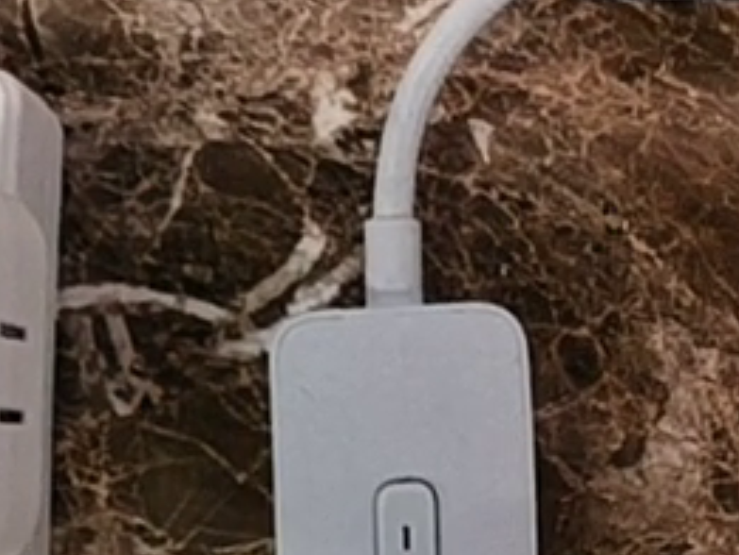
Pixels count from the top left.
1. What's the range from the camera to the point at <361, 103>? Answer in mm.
197 mm
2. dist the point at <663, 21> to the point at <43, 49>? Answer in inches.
5.3 in
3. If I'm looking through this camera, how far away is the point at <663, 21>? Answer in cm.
20.0 cm
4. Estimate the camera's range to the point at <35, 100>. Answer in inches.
6.9 in
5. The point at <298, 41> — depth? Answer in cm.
19.9 cm
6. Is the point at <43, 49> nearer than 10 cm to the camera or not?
nope
